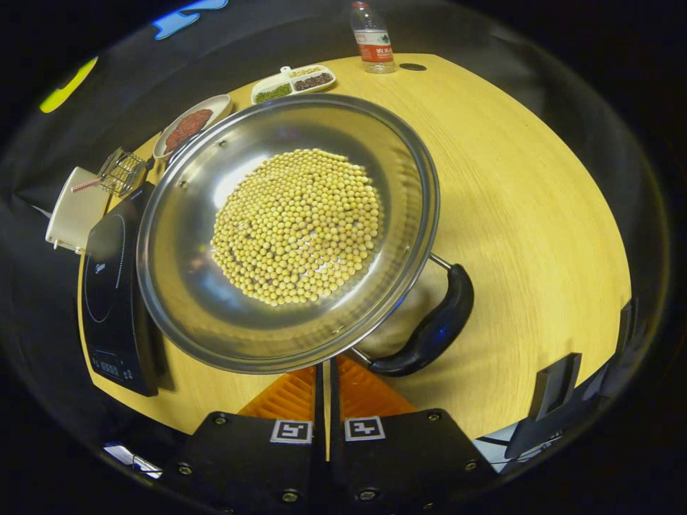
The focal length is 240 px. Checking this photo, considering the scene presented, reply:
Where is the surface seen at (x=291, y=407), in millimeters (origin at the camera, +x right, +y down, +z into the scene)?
(-20, 72, 76)

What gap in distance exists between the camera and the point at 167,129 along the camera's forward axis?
1.108ft

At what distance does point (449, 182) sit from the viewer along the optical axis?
21.8 centimetres

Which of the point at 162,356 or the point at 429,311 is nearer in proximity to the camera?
the point at 429,311

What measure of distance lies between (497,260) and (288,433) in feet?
0.706

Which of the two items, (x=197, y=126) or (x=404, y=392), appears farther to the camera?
(x=197, y=126)

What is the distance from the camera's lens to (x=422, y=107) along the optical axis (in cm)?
25.8

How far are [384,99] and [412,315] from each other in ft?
1.129

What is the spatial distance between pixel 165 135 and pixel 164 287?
0.476 m

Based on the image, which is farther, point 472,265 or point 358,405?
point 472,265

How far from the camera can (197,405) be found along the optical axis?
0.179 meters

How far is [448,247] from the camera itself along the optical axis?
19.4cm

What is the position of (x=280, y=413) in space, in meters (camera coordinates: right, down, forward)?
(-0.023, 0.072, 0.071)

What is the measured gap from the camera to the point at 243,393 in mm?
178

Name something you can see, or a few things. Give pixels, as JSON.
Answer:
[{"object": "wire holder", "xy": [122, 172]}, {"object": "white appliance", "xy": [75, 210]}, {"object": "water bottle", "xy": [372, 28]}, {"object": "black induction cooktop", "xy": [111, 286]}, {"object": "divided dish", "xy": [293, 79]}, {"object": "steel pot", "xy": [196, 301]}]

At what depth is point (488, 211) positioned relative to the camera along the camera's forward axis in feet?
0.659

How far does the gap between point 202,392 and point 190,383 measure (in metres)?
0.021

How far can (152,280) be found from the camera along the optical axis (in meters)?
0.144
